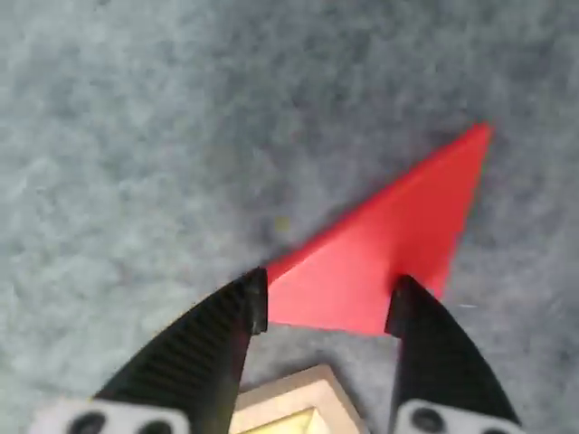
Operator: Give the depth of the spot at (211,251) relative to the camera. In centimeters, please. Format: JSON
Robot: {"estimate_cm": 13.1}
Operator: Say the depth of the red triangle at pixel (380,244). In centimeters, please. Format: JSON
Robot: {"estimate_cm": 12.0}
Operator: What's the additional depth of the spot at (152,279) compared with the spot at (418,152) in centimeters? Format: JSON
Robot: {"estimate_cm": 2.4}
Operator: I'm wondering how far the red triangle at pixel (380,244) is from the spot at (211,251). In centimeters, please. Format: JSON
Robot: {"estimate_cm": 5.4}
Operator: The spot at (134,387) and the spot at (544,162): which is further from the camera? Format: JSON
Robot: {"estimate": "spot at (544,162)"}
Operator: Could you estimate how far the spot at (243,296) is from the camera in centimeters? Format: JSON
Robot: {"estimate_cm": 11.2}
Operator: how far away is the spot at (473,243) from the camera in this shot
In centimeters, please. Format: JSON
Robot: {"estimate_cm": 12.2}
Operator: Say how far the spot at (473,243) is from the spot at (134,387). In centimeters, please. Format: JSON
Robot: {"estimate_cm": 9.7}
